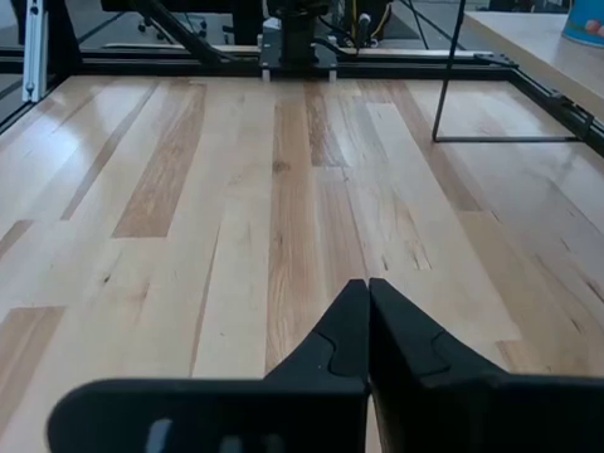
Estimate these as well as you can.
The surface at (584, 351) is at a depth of 0.266 m.
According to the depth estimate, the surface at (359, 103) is 0.609 m from the camera.
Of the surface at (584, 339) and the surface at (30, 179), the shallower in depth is the surface at (584, 339).
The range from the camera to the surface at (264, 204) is 0.401 m.
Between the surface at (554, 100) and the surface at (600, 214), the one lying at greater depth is the surface at (554, 100).
